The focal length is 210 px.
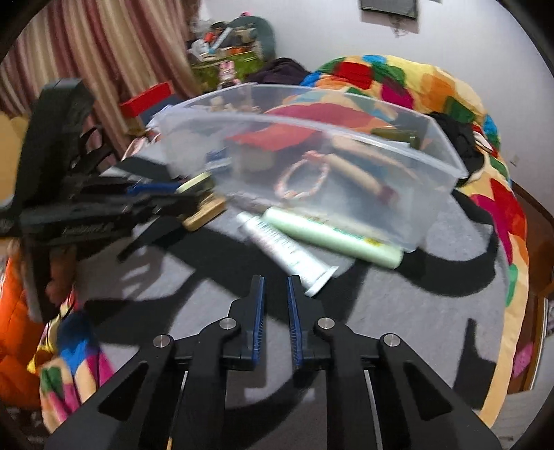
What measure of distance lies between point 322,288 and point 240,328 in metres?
0.075

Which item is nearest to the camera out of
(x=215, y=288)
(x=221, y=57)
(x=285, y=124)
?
(x=285, y=124)

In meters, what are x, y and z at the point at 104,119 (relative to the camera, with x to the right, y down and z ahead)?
(-1.317, -0.861, 1.115)

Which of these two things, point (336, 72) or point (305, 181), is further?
point (336, 72)

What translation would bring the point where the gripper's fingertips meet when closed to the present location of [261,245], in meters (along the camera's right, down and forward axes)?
(-0.009, -0.025, 0.030)

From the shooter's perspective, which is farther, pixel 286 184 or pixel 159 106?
pixel 159 106

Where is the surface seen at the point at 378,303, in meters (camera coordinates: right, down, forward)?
(0.070, 0.049, 0.124)

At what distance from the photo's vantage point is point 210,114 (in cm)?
14.0

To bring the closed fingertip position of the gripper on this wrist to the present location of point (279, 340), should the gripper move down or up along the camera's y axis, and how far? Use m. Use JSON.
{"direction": "down", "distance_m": 0.028}

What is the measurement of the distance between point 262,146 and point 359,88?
26.35 inches

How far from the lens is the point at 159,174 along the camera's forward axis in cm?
24.1

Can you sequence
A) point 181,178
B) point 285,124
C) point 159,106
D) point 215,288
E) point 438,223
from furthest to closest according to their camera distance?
point 159,106, point 181,178, point 438,223, point 215,288, point 285,124

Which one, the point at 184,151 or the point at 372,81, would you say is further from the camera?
the point at 372,81

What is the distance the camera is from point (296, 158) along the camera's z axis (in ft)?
0.437

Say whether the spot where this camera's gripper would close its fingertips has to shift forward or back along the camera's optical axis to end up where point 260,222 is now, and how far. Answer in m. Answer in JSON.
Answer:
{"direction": "forward", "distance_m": 0.037}

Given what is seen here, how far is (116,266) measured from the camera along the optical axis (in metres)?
0.153

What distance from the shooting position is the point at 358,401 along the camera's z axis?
4.0 centimetres

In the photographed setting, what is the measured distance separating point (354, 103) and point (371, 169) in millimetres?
156

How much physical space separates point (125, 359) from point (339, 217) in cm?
18.5

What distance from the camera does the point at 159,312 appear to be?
12.7cm

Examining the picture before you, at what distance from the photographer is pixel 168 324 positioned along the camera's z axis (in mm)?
121

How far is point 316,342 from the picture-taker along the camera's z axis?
6.9 cm

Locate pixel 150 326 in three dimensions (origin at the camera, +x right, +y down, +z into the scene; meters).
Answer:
(-0.084, 0.067, 0.119)

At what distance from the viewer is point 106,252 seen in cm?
16.3

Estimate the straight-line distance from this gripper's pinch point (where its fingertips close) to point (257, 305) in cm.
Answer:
3.9

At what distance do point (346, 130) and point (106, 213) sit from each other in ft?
0.469

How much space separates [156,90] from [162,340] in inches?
48.48
